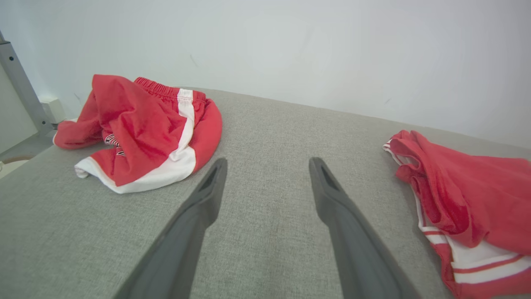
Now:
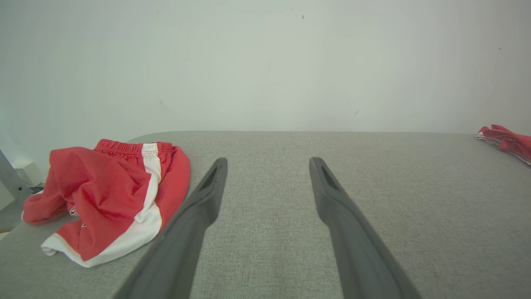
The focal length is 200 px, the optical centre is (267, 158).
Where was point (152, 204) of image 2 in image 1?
[187, 146]
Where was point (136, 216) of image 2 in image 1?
[171, 154]
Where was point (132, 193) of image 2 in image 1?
[169, 132]
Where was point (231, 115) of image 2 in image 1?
[260, 82]
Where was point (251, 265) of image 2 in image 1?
[280, 219]
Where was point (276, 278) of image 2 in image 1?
[304, 234]
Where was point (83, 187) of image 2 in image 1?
[123, 115]
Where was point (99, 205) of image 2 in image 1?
[137, 136]
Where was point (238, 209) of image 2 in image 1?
[269, 167]
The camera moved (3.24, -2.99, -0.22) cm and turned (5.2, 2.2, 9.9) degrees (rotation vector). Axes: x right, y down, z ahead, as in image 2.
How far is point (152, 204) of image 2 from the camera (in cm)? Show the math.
Same point in image 1: (187, 146)
Lens distortion: small
With the camera's turn undone = (187, 146) rotated by (-5.2, -2.2, -9.9) degrees = (179, 179)
Parallax in x = 179 - 152 = 27 px
Pixels from centre = 179 - 267 = -88 px
Depth = (focal length * move right - pixels from centre * move ahead) / parallax = (200 * 3.24 - (-88) * (-0.22)) / 27 = (648 - 19.36) / 27 = 628.64 / 27 = 23.3 cm
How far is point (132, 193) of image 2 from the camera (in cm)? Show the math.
Same point in image 1: (169, 132)
Lens distortion: small
With the camera's turn undone = (169, 132) rotated by (-5.2, -2.2, -9.9) degrees = (158, 168)
Parallax in x = 158 - 132 = 26 px
Pixels from centre = 158 - 267 = -109 px
Depth = (focal length * move right - pixels from centre * move ahead) / parallax = (200 * 3.24 - (-109) * (-0.22)) / 26 = (648 - 23.98) / 26 = 624.02 / 26 = 24.0 cm
